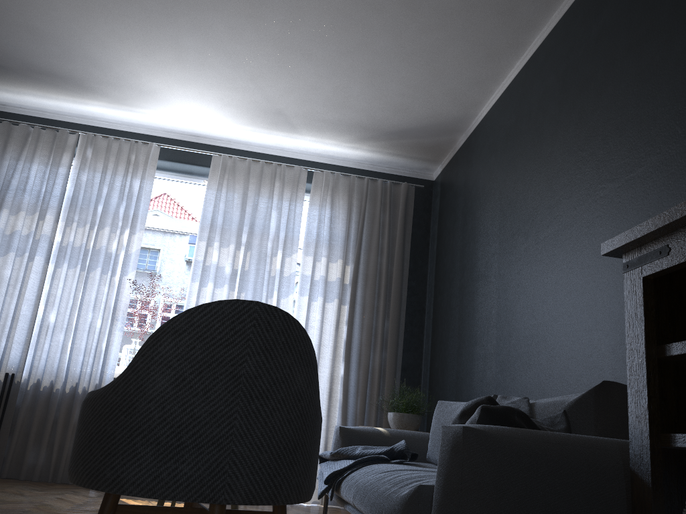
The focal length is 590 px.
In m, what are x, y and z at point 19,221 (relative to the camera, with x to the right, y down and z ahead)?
(-2.61, -0.37, 4.80)

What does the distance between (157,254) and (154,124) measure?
115cm

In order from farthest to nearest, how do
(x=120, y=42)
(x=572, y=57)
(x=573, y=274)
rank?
(x=120, y=42) > (x=572, y=57) > (x=573, y=274)

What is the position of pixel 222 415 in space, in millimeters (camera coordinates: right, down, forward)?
(-274, 338, 1347)

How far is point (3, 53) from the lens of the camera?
4.40 meters

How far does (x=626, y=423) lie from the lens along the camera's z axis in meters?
1.99

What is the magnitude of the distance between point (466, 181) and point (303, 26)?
5.74 feet

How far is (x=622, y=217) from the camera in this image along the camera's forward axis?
254 centimetres

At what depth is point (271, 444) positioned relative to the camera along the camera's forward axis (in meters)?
1.40

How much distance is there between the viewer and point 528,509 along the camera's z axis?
5.19 ft

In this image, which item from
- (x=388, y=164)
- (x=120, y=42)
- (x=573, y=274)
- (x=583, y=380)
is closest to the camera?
(x=583, y=380)

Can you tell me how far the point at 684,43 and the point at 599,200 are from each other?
0.72m

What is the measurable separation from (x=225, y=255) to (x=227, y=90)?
1315mm

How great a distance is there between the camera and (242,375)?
1.37 meters

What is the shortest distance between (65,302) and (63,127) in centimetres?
163

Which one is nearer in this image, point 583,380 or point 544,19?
point 583,380

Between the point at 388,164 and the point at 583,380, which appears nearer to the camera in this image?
the point at 583,380

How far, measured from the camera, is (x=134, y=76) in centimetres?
452

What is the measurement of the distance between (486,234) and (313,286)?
1.56 metres

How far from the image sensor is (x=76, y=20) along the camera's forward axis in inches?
155

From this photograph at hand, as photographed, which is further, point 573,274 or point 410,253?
point 410,253

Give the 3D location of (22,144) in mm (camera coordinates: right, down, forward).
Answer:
(-2660, -1010, 4929)

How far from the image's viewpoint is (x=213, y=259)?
4.95m
